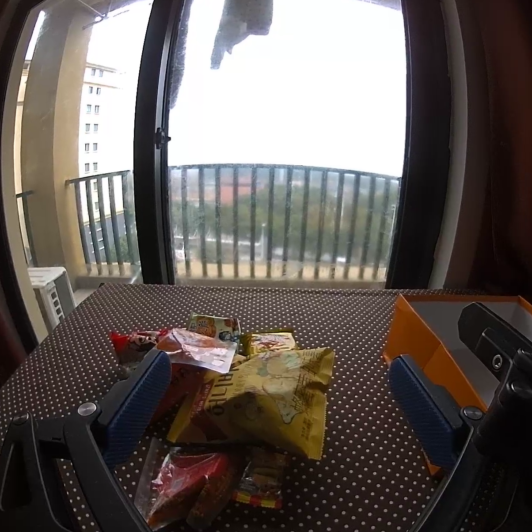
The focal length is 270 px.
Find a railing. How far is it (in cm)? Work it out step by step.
Location: (320, 222)
Edge pixels: (284, 278), (285, 165)
Size in pixels = sqrt((285 - 284)^2 + (278 - 165)^2) = 113 px
Actual size: about 34.8 cm
Distance = focal length * actual size / size in pixels = 270 * 34.8 / 113 = 83.2 cm
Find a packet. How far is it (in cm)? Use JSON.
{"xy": [259, 487], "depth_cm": 18.9}
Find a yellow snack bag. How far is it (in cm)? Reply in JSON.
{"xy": [271, 397], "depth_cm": 23.0}
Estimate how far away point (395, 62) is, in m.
0.588
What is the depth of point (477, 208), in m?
0.581
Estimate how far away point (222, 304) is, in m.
0.569
